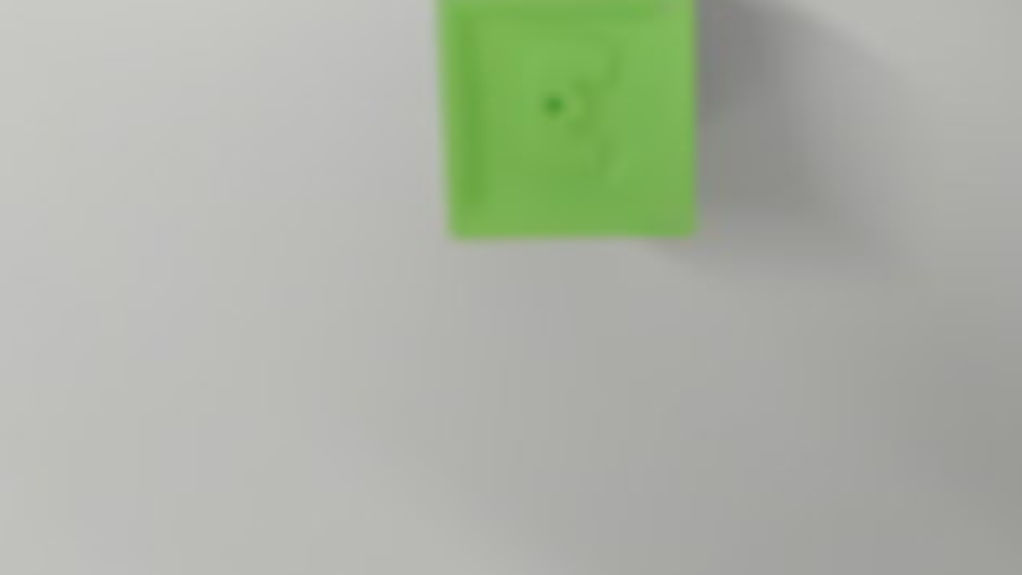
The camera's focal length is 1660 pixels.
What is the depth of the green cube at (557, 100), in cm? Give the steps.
Real span ~ 5.3 cm
Opposite edges: (445, 100), (695, 100)
Span in the image = 695 - 445 = 250 px
Depth = focal length * real span / span in the image = 1660 * 5.3 / 250 = 35.2 cm
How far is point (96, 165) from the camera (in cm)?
46.2
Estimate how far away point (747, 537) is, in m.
0.493
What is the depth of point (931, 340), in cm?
47.6
